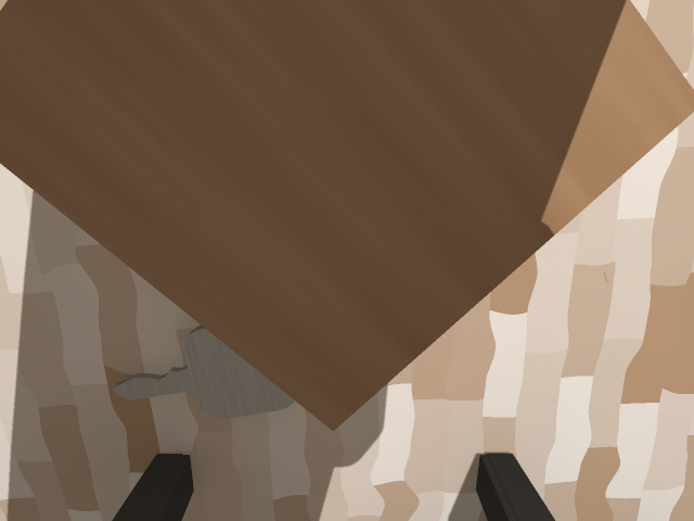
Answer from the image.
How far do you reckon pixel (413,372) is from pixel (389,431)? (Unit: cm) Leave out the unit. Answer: 1.9
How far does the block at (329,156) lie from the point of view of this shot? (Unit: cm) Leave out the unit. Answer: 4.4
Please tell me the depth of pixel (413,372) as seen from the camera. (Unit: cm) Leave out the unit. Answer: 11.4
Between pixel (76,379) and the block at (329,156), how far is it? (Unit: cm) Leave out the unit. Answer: 10.5
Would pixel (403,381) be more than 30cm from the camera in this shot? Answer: No
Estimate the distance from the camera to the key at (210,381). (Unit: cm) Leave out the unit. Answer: 11.0
